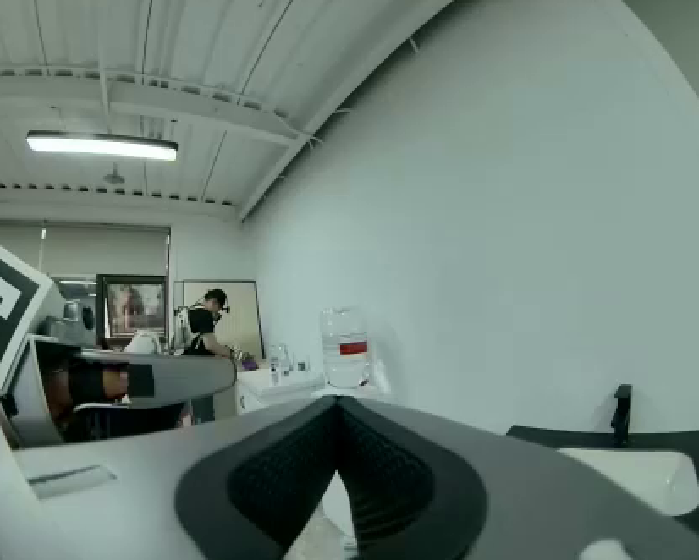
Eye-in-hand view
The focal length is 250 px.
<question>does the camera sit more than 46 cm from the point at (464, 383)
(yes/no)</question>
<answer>Yes</answer>
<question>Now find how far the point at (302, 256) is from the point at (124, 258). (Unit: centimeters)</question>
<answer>Around 269.9 cm</answer>
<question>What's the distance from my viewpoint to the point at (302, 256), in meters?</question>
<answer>Around 2.322 m</answer>
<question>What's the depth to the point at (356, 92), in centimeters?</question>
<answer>Around 169.9 cm</answer>
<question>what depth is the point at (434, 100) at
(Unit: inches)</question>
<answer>Around 46.4 in</answer>
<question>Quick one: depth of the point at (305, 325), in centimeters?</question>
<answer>Around 226.1 cm</answer>
